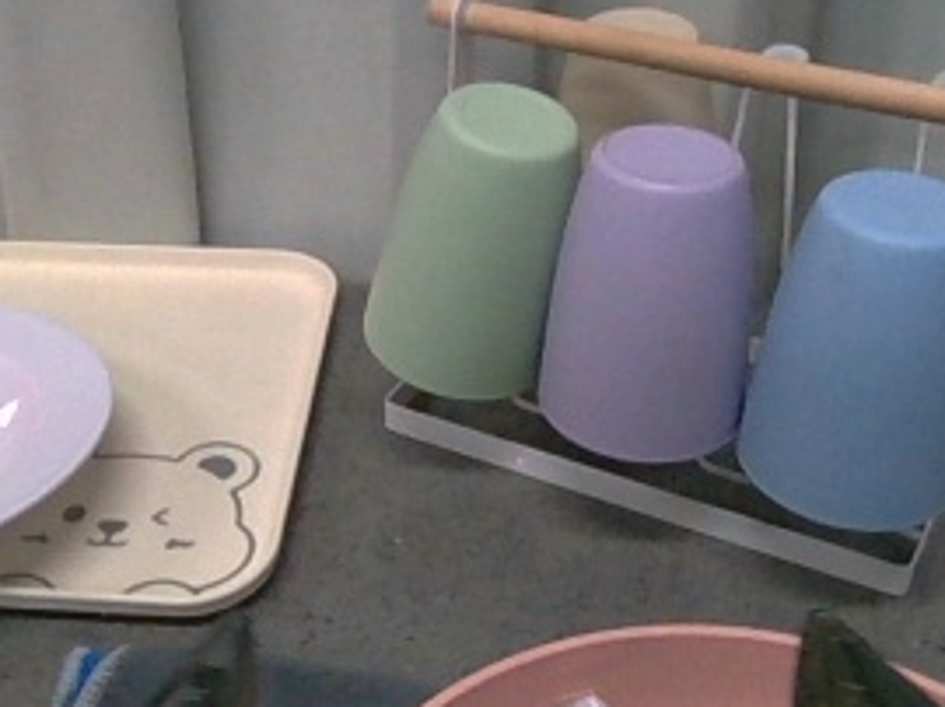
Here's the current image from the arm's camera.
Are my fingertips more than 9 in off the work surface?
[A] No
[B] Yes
B
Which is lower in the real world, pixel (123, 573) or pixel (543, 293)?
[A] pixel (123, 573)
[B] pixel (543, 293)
A
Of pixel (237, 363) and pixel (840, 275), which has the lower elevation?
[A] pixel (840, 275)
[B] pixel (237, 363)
B
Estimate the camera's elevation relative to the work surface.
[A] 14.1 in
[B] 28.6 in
A
